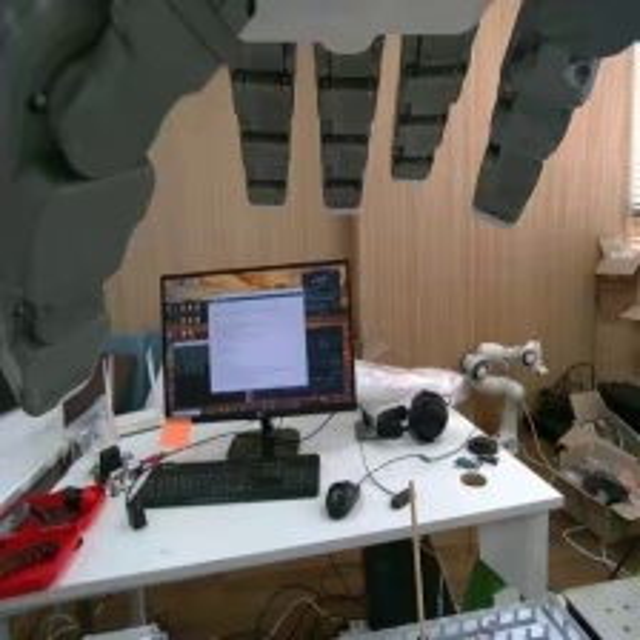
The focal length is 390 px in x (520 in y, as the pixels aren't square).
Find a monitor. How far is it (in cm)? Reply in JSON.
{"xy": [264, 344], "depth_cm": 110.1}
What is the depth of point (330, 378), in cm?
110.0
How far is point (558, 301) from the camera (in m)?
2.951
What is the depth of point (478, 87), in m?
2.746
